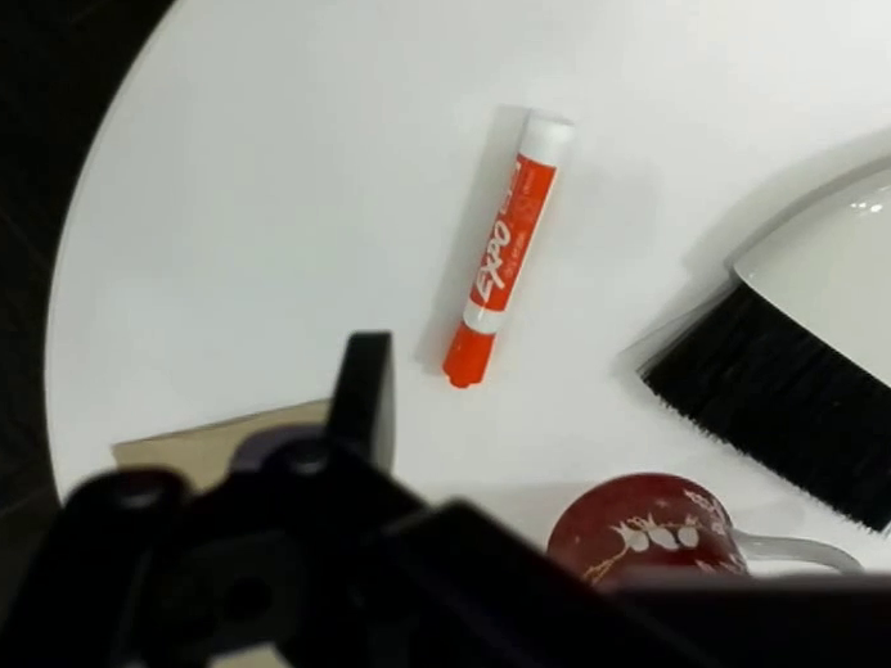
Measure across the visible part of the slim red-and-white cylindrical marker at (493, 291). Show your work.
True span ≈ 11.8 cm
Endpoints: (461, 387), (553, 116)
Span in the image = √((553 − 461)² + (387 − 116)²) = 286 px
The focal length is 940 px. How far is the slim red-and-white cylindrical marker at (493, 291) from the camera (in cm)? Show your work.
Distance = focal length × true span / span in the image = 940 × 11.8 / 286 = 38.8 cm
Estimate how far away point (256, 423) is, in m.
0.412
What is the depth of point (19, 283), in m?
1.112
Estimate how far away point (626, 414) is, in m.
0.424
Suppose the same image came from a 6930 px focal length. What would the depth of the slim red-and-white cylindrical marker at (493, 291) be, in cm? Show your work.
Distance = focal length × true span / span in the image = 6930 × 11.8 / 286 = 285.9 cm
